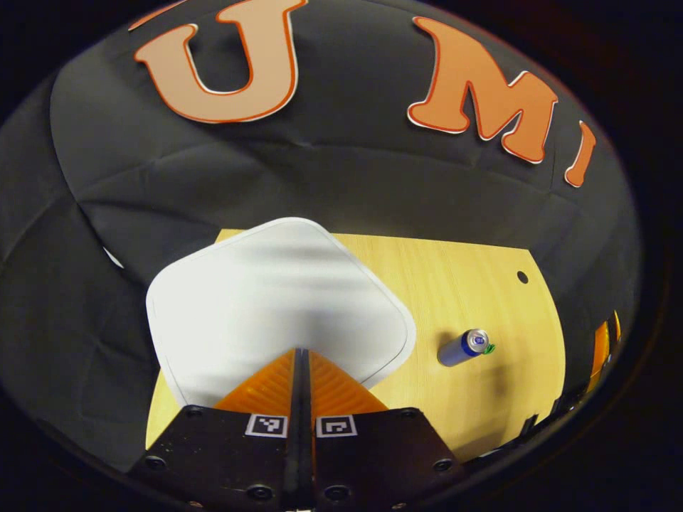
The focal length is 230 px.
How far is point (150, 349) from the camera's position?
1.570ft

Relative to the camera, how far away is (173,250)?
563mm

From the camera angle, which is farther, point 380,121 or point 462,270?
point 462,270

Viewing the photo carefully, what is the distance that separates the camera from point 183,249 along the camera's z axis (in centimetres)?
58.6

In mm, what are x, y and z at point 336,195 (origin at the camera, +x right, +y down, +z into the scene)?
(-7, -156, 508)

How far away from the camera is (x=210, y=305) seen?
0.567 feet

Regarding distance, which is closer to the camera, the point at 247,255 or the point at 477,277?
the point at 247,255

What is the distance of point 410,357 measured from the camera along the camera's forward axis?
443 millimetres

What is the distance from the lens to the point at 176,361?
12.5cm

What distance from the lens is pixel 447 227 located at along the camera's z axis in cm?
59.3

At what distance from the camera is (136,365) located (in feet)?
1.242

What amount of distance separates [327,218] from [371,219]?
0.377 feet

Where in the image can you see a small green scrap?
(488, 348)

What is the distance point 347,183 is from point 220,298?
0.386 m

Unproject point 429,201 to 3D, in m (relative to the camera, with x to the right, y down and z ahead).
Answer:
(0.217, -0.147, 0.510)

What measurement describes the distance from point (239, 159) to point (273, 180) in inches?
3.80

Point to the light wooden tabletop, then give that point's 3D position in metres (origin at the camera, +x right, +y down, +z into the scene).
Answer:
[448,285], at (0.299, 0.089, 0.577)

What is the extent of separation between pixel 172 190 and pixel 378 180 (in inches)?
19.08

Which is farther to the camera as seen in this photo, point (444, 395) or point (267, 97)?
point (444, 395)
